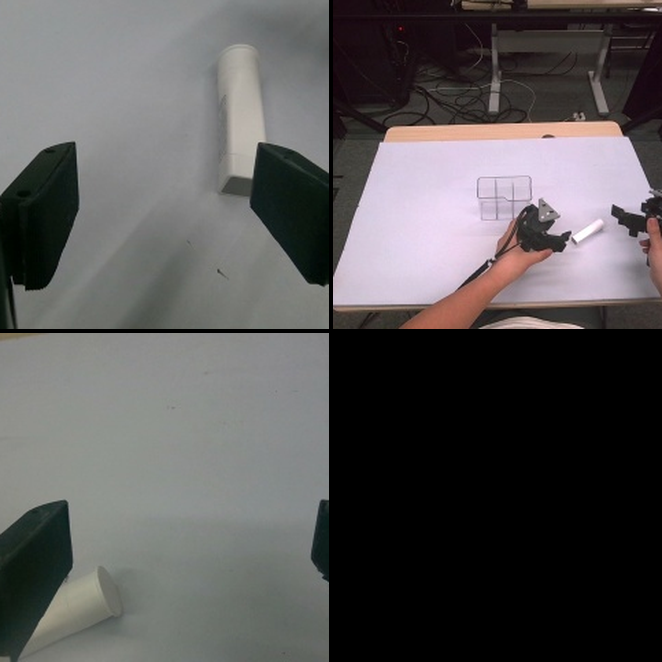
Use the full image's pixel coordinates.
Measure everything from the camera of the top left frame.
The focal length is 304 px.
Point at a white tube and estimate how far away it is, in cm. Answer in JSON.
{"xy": [239, 113], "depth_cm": 15.6}
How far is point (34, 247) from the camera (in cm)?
7.1
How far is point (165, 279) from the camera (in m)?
0.128
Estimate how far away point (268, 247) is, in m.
0.140
